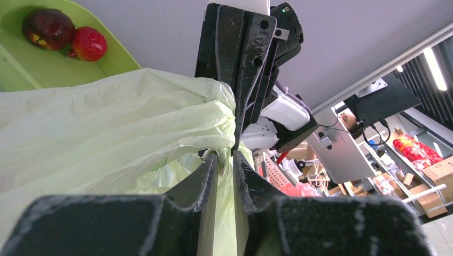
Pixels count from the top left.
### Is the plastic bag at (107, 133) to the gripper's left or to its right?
left

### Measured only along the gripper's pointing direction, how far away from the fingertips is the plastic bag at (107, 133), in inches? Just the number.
1.0

